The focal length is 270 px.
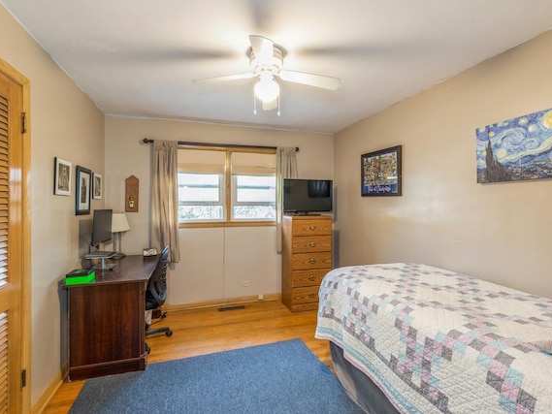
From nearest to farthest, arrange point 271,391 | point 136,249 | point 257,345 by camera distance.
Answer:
point 271,391 < point 257,345 < point 136,249

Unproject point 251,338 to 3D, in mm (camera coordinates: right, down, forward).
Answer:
(-254, 1378, 2845)

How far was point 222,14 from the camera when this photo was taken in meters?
1.56

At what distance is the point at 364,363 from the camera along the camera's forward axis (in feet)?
5.69

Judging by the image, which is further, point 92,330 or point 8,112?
point 92,330

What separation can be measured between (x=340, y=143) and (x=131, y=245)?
321cm

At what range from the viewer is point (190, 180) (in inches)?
145

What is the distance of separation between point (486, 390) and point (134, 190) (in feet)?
12.0

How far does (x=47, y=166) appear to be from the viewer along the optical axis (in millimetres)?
1921

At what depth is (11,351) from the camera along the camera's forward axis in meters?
1.54

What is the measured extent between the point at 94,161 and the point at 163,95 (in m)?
1.06

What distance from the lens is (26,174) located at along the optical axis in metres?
1.66

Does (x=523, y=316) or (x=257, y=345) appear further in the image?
(x=257, y=345)

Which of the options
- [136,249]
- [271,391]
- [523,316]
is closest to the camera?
[523,316]

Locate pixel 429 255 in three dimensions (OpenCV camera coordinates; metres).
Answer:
(1.46, 0.46, 2.59)

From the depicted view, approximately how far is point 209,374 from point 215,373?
0.18 feet

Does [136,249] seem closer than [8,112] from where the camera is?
No

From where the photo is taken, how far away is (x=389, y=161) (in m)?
3.06

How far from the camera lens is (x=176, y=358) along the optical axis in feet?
8.19

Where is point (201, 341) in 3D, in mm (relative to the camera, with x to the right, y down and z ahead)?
(-767, 1385, 2795)

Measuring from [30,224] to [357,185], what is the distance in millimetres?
3327

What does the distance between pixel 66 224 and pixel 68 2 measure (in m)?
1.59

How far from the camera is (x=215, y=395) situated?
78.9 inches
